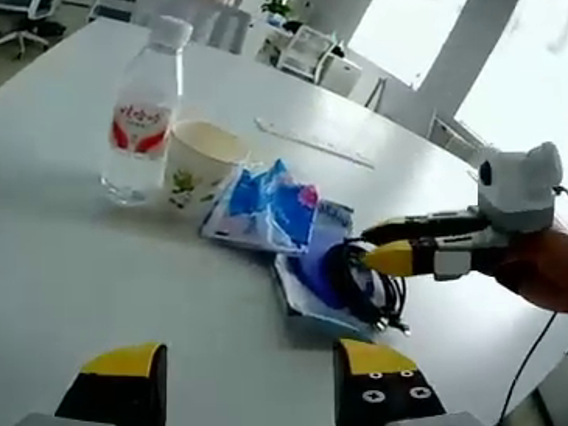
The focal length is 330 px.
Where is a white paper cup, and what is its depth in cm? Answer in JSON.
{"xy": [215, 162], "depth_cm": 27.3}
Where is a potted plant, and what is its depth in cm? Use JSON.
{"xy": [277, 10], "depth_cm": 325.2}
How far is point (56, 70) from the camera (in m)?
0.46
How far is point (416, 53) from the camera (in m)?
3.11
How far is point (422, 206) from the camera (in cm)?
64.4
